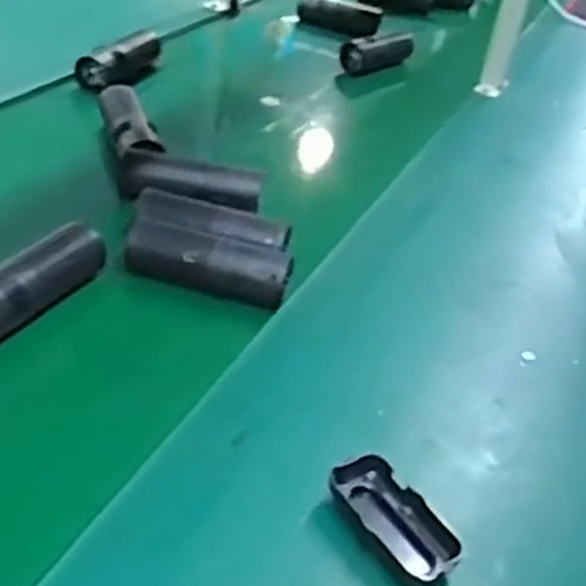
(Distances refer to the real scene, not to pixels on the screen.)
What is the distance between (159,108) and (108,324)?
889mm

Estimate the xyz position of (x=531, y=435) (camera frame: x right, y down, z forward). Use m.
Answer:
(0.210, 0.124, 0.739)

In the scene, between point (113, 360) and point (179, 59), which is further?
point (179, 59)

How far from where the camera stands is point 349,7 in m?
1.640

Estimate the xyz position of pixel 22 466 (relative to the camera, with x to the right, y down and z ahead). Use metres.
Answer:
(-0.252, 0.161, 0.814)

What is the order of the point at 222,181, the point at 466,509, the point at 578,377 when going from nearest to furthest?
the point at 466,509
the point at 578,377
the point at 222,181

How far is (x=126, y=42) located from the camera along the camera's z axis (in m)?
1.261

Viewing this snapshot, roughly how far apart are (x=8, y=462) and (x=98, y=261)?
0.204 m

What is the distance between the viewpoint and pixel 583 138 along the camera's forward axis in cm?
150.3

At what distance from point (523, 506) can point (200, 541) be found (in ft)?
0.849

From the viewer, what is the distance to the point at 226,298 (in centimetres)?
85.1

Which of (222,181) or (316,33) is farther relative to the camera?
(316,33)

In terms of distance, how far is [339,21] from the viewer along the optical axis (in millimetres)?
1666

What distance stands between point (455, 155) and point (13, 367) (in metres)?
0.753

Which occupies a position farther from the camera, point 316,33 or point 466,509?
point 316,33

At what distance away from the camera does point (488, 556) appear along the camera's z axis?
634mm

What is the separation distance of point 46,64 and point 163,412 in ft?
2.382

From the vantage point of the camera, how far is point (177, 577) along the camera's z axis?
591 millimetres

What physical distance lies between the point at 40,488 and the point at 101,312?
0.572 ft

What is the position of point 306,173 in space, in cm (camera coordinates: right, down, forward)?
(4.6, -38.8, 267.4)

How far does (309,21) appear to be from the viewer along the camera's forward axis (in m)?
1.708

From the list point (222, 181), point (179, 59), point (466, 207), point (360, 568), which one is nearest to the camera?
point (360, 568)

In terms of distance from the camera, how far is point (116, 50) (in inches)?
48.79
